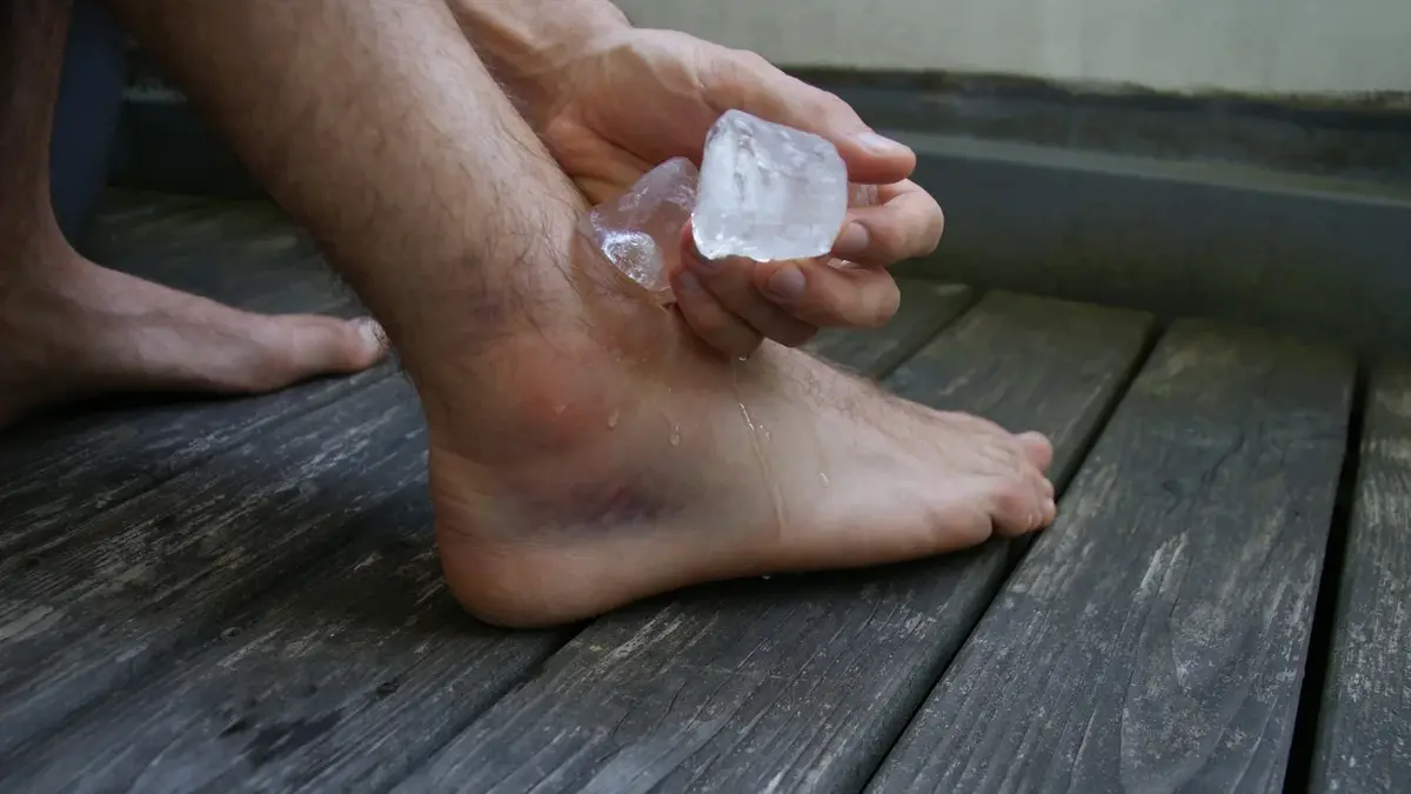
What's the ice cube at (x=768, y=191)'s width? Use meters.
About 0.055m.
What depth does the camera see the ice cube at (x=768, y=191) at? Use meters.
0.684m.
